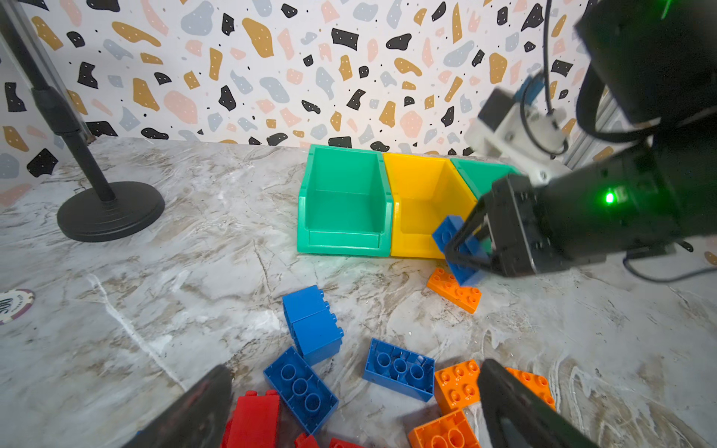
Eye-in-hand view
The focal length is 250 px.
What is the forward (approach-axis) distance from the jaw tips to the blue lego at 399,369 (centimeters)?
Approx. 9.8 centimeters
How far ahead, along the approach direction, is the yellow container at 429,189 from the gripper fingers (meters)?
Approx. 0.389 meters
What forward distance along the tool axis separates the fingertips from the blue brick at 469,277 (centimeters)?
Approx. 14.2 centimeters
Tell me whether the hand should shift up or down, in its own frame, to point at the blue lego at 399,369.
Down
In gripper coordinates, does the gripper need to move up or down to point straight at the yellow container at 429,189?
Down
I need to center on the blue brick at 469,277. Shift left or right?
Right
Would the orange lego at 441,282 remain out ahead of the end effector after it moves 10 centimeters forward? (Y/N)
Y
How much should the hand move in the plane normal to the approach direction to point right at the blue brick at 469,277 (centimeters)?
11.5 centimeters right, then 6.2 centimeters down
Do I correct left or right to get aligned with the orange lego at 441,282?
Right
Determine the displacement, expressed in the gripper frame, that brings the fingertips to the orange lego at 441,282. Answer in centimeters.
11.3 centimeters right, then 11.1 centimeters down, then 19.9 centimeters forward
